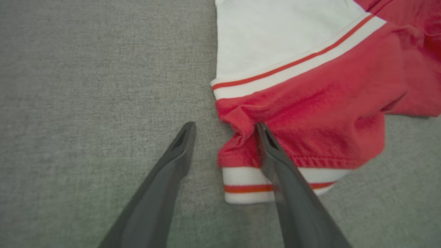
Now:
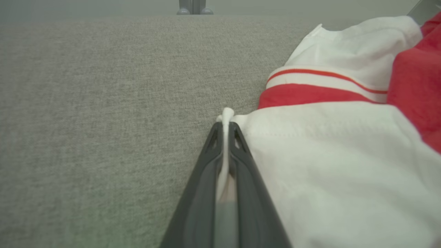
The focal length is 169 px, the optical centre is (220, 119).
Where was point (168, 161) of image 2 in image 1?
[161, 9]
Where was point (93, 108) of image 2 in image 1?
out of view
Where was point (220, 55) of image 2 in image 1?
out of view
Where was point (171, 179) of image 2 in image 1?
[162, 15]
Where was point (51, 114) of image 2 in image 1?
out of view
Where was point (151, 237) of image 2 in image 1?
[149, 32]
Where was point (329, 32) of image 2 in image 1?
out of view
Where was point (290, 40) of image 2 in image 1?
out of view
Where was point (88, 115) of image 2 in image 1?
out of view
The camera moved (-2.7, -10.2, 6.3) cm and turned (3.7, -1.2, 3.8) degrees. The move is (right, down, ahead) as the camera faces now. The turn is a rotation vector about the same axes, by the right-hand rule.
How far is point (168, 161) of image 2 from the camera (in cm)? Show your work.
Same point in image 1: (161, 9)
Lens distortion: small
With the camera's turn undone = (161, 9) rotated by (-3.7, 1.2, -3.8) degrees = (161, 28)
Shift in y = 28 - 161 = -133 px
Pixels from centre = 28 - 119 = -91 px
Depth = (focal length × move down - pixels from centre × move ahead) / shift = (169 × (-10.2) - (-91) × 6.3) / (-133) = (-1723.8 - (-573.3)) / (-133) = -1150.5 / (-133) = 8.7 cm
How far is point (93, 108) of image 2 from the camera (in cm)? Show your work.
Same point in image 1: out of view, so can't triangulate
Depth by eye ≈ 9.8 cm
